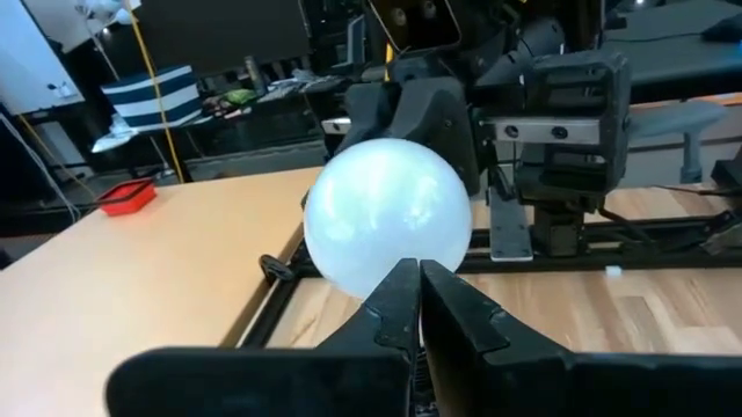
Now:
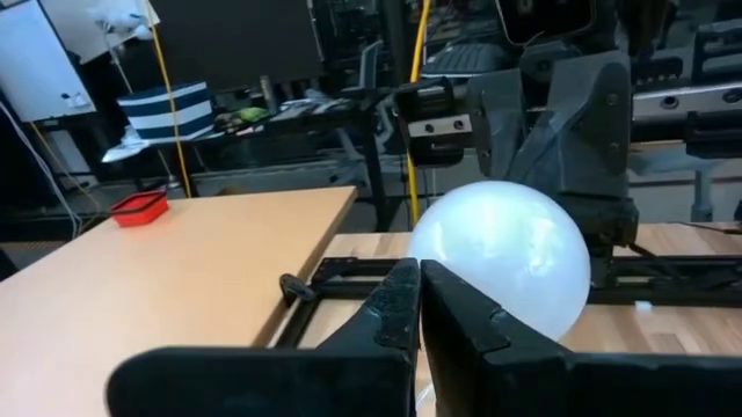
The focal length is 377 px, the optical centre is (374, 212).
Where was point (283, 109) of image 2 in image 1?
[270, 89]
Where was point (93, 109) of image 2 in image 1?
[81, 98]
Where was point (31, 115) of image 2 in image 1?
[20, 108]
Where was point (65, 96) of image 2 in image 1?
[51, 87]
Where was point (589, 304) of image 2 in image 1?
[562, 271]
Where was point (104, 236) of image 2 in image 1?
[93, 227]
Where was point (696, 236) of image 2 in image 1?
[671, 199]
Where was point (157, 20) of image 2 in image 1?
[137, 3]
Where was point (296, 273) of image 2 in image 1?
[276, 255]
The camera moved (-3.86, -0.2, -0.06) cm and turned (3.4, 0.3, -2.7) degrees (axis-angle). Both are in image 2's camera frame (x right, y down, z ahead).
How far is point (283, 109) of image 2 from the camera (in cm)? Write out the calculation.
Match in image 1: (270, 89)
Lens distortion: small
Corrected for the turn = (270, 89) rotated by (-3.4, -0.3, 2.7) degrees = (275, 108)
Disparity in x = 275 - 283 = -8 px, too small to triangulate
Depth by eye ≈ 193.7 cm
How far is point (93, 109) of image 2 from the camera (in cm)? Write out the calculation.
Match in image 1: (81, 98)
Lens distortion: small
Corrected for the turn = (81, 98) rotated by (-3.4, -0.3, 2.7) degrees = (88, 108)
Disparity in x = 88 - 93 = -5 px, too small to triangulate
Depth by eye ≈ 313.9 cm
